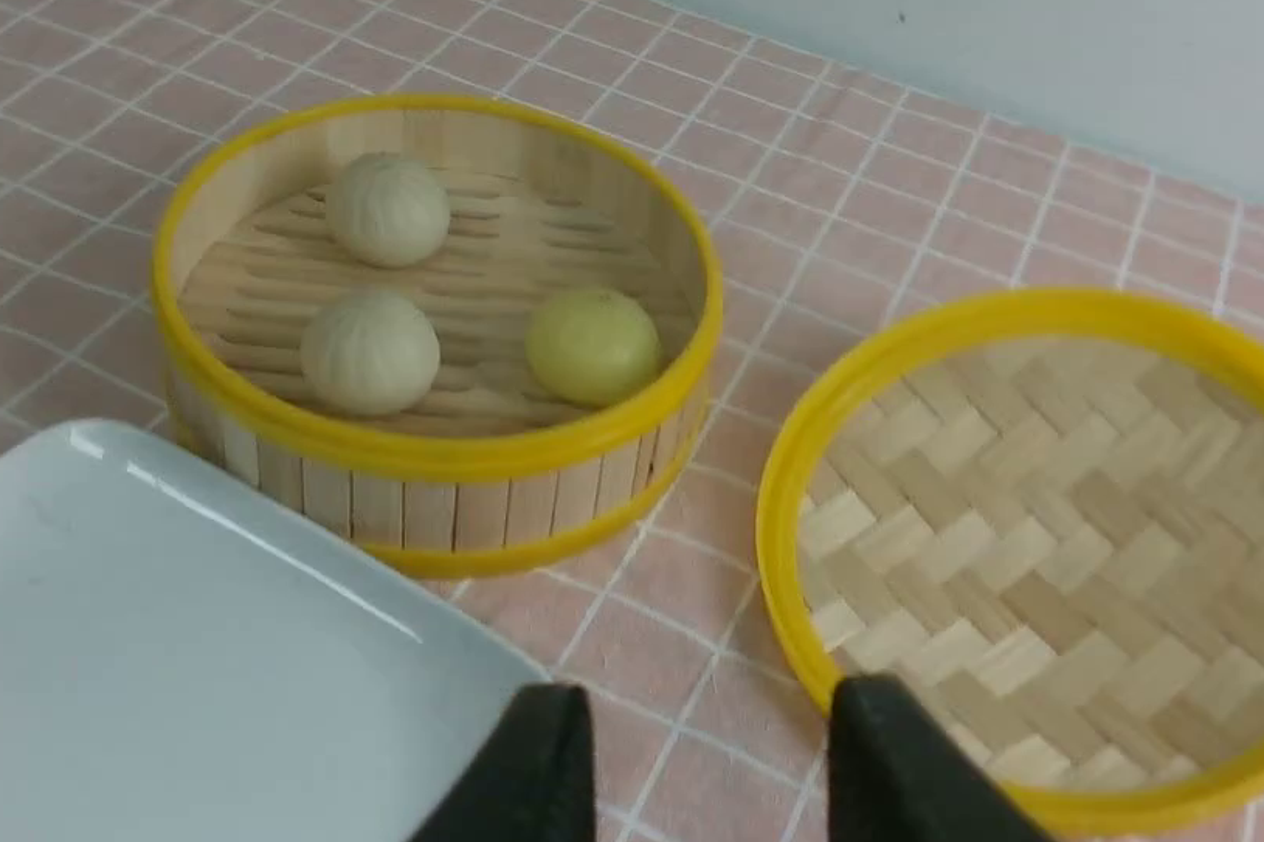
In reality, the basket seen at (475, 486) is 0.212 m wide.
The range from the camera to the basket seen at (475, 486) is 0.507 m.
